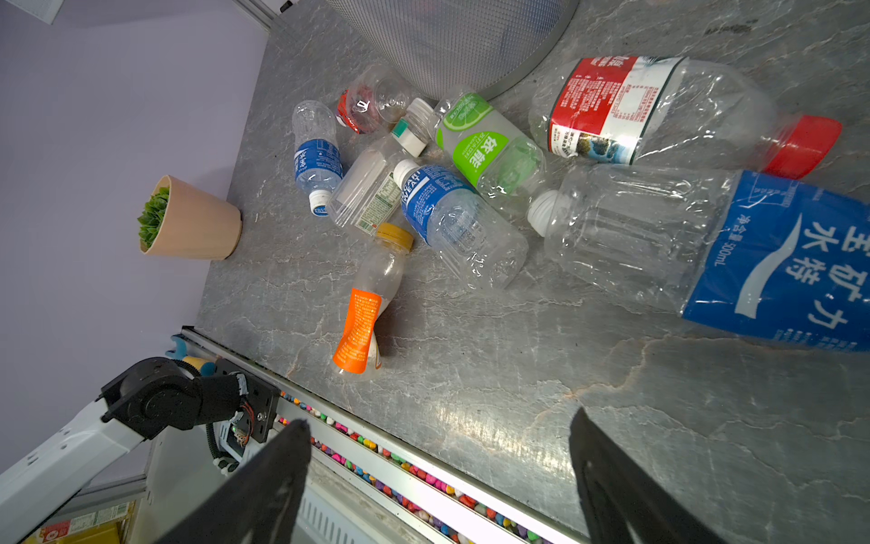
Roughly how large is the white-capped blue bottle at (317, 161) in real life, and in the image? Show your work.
True size ≈ 17.0 cm
Opposite edges: (312, 100), (322, 216)
Apparent size = √((322 - 312)² + (216 - 100)²) = 116 px
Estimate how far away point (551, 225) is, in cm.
21.7
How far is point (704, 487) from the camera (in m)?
0.188
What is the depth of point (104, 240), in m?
0.578
